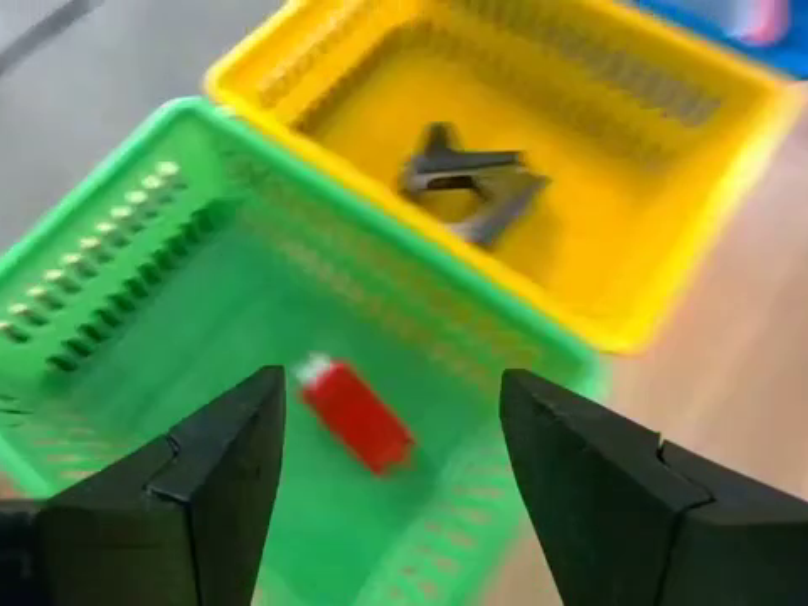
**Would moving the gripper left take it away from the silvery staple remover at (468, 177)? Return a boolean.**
True

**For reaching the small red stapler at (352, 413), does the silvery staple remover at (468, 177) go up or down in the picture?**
Down

